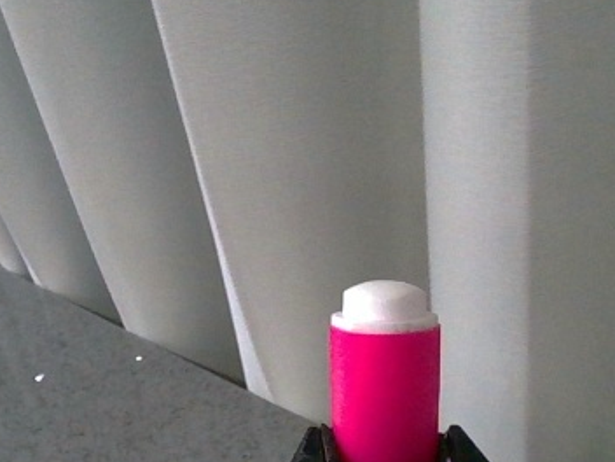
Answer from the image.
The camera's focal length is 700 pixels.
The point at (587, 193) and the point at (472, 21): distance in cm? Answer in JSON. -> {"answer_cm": 7.9}
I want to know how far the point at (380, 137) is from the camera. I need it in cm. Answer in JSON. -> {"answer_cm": 33.0}
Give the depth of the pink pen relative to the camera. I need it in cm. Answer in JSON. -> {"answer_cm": 8.6}
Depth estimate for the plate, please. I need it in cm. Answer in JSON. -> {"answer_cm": null}
